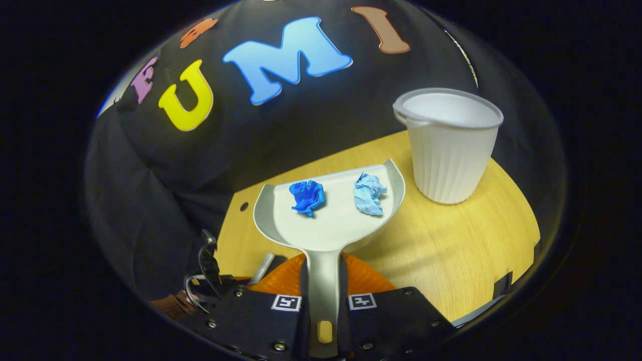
**Question:** Checking: how far is the dark blue paper wad near [306, 195] from the spot at [235, 161]? Round it. Tell me briefly.
**Answer:** Estimated: 0.51m.

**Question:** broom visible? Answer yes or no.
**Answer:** No.

**Question:** From where this photo was taken, how far away is the spot at [251, 179]? Round it. Tell me briefly.
**Answer:** Maybe 0.67m.

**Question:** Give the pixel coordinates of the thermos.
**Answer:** I don't see the thermos anywhere in the frame.

**Question:** The spot at [295, 155] and the spot at [241, 130]: distance? Round it. Tell me briefly.
**Answer:** They're about 0.23m apart.

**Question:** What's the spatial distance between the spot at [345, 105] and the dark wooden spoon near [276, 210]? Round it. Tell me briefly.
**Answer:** I can't spot any dark wooden spoon.

**Question:** From this vantage point, how far off is the pale grey dustpan? Round it. Tell me briefly.
**Answer:** Approximately 0.19m.

**Question:** How far away does the black cloth wall near [200, 150] sit from the point where this was shot? Round it. Tell me briefly.
**Answer:** About 0.51m from the camera.

